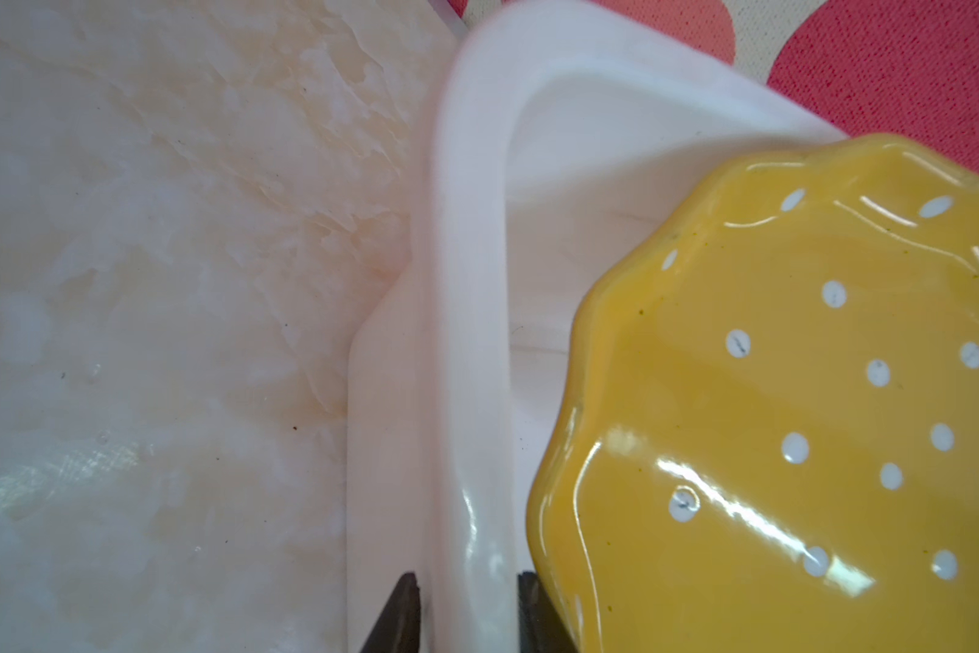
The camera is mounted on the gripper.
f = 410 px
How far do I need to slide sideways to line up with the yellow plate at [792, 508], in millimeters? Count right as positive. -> 102
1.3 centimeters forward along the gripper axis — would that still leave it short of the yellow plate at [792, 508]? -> yes
